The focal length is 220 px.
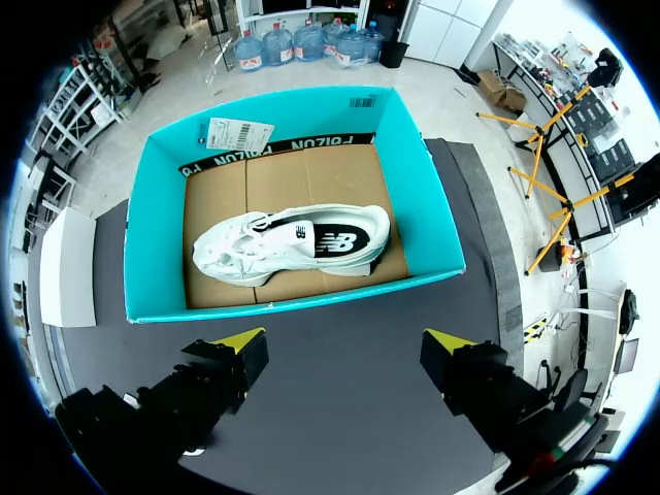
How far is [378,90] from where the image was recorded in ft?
0.825

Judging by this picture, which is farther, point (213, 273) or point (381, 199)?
point (381, 199)

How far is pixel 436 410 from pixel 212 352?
1.405ft

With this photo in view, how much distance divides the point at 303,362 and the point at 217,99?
82.71 inches

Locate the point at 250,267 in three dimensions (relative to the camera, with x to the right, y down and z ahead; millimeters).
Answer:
(-124, 18, 263)

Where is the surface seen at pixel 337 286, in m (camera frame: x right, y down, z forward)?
(-0.012, 0.050, 0.333)

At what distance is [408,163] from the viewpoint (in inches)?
10.87

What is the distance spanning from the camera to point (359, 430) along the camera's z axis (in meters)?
0.292

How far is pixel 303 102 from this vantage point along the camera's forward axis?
258 mm

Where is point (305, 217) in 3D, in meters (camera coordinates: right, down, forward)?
(-0.052, -0.048, 0.280)

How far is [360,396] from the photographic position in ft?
1.010

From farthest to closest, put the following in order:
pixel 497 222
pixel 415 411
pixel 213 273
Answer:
pixel 497 222, pixel 415 411, pixel 213 273

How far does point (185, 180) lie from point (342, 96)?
339mm

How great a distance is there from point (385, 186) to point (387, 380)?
1.119 ft

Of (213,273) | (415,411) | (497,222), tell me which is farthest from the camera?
(497,222)

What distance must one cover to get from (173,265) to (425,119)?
6.052 feet

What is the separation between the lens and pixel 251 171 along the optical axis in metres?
0.358

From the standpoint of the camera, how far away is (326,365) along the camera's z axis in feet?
1.031

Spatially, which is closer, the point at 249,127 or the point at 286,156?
the point at 249,127

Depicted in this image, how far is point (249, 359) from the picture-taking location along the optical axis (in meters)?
0.081

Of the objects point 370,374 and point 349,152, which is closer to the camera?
point 370,374

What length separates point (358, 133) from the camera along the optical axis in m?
0.355

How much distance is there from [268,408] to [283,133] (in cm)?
47.2
